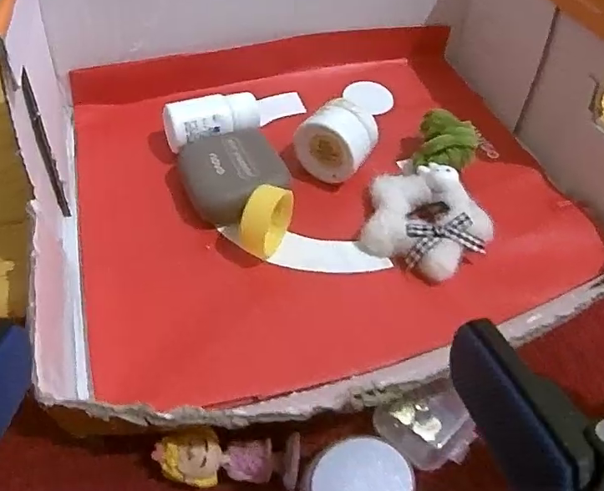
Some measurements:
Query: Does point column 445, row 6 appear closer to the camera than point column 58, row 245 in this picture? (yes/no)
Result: no
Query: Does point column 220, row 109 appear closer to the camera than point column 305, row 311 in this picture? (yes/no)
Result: no
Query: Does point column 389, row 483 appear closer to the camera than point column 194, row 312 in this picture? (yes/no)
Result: yes
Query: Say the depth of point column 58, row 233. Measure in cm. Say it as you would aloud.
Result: twenty-two centimetres
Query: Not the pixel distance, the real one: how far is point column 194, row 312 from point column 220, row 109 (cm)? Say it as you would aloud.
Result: eleven centimetres
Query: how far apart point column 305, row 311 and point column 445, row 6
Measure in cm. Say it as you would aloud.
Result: twenty-three centimetres
